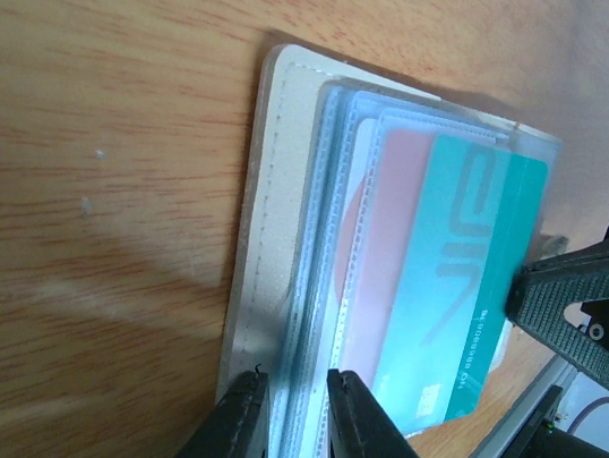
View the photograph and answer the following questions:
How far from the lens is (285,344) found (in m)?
0.093

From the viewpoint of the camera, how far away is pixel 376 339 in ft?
0.356

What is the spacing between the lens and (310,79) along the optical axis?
0.269 ft

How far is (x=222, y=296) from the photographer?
86mm

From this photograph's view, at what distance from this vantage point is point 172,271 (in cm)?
7.6

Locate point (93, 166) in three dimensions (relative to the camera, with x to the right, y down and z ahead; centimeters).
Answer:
(-3.0, -0.9, 6.1)

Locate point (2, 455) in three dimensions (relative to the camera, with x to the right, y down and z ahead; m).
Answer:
(-0.043, 0.032, 0.061)

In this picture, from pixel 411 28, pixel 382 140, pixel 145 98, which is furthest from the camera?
pixel 411 28

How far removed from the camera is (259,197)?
81 mm

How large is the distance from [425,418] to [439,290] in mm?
46

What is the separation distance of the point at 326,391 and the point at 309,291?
0.026 m

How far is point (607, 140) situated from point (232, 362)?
1.264 ft

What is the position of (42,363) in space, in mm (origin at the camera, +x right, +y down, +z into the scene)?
(-38, 19, 62)

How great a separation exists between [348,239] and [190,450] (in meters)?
0.050

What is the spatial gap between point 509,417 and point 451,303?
0.306m

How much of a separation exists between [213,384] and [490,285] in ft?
0.296

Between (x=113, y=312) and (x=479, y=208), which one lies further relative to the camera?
(x=479, y=208)

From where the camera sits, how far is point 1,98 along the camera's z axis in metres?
0.051

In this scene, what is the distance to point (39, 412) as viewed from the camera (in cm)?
6.4

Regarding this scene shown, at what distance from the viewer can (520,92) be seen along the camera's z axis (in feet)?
0.595

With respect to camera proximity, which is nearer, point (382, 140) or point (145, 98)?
point (145, 98)

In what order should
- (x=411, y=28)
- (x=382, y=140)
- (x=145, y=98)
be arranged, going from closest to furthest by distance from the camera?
(x=145, y=98)
(x=382, y=140)
(x=411, y=28)
